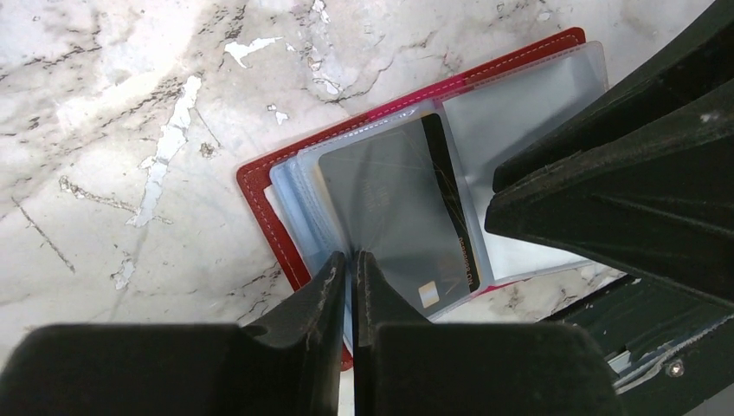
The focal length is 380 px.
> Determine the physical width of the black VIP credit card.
2.0 inches
